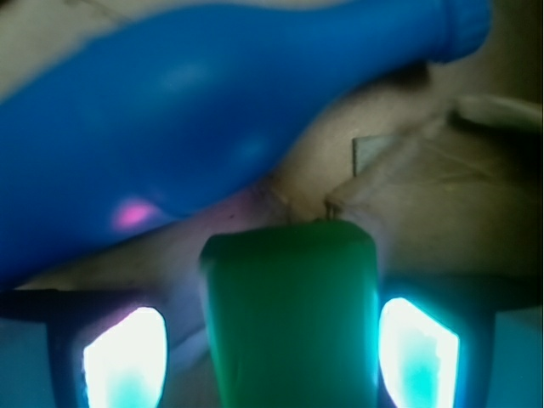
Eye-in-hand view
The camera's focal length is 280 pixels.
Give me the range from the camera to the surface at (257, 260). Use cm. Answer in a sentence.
From the lens, the surface at (257, 260) is about 4.2 cm away.

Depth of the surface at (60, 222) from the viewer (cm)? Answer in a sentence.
From the lens, the surface at (60, 222) is about 4.4 cm away.

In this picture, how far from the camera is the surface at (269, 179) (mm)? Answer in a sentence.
The surface at (269, 179) has a depth from the camera of 61 mm.

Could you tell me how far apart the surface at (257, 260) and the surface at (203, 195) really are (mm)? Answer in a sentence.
The distance separating the surface at (257, 260) and the surface at (203, 195) is roughly 13 mm.

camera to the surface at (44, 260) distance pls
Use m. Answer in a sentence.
The z-distance from the camera to the surface at (44, 260) is 0.048 m.

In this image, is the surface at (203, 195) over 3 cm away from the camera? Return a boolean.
true

